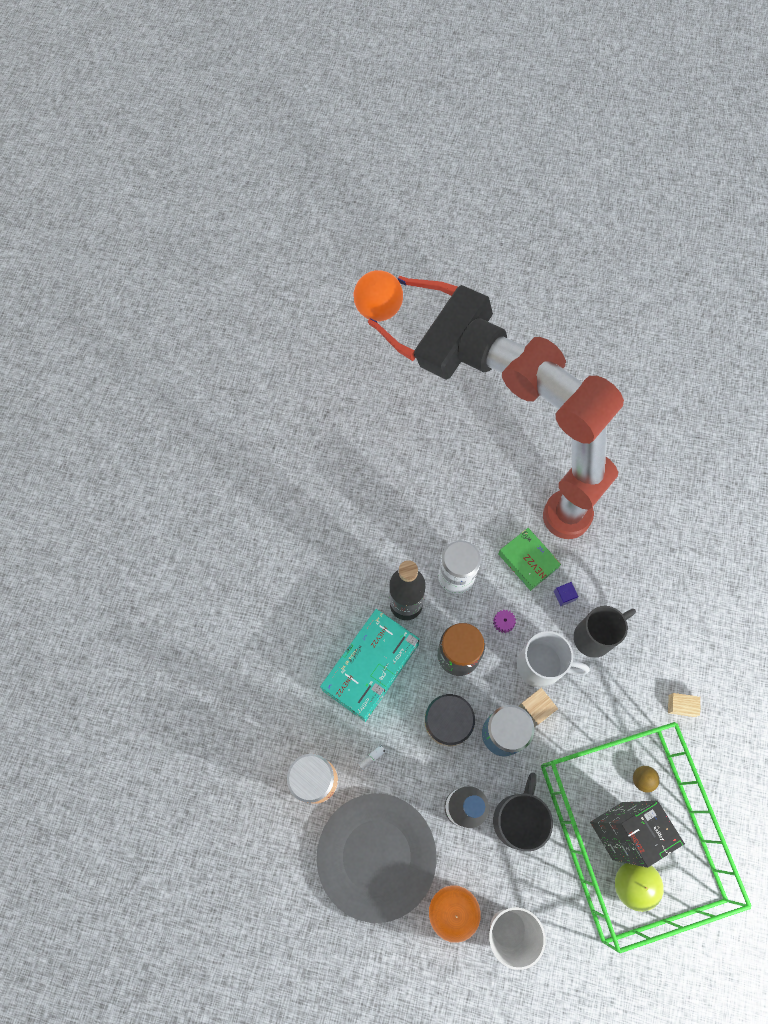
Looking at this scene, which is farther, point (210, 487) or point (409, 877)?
point (210, 487)

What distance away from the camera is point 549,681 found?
1.405 metres

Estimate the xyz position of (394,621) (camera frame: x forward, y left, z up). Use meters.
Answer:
(1.451, -0.018, -0.189)

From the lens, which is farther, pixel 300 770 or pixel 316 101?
pixel 316 101

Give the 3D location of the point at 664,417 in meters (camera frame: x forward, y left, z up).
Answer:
(1.646, -0.548, 0.185)

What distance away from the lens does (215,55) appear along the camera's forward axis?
197.3 cm

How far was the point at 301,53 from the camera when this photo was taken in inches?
77.64

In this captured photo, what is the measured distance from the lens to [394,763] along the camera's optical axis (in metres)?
1.434

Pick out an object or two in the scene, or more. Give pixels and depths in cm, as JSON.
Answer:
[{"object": "gear", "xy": [507, 619], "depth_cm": 149.2}, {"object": "can", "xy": [459, 567], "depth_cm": 142.2}]

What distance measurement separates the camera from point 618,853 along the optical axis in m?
1.313

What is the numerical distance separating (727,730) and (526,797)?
1.213ft

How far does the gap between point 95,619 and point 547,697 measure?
0.813 m

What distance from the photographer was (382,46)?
1977 mm

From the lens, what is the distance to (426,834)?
1382 millimetres

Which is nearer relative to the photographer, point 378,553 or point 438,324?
point 438,324

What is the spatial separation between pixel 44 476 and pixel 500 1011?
1225mm

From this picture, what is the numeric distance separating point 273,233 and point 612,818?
51.93 inches

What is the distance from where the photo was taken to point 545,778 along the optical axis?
141.6cm
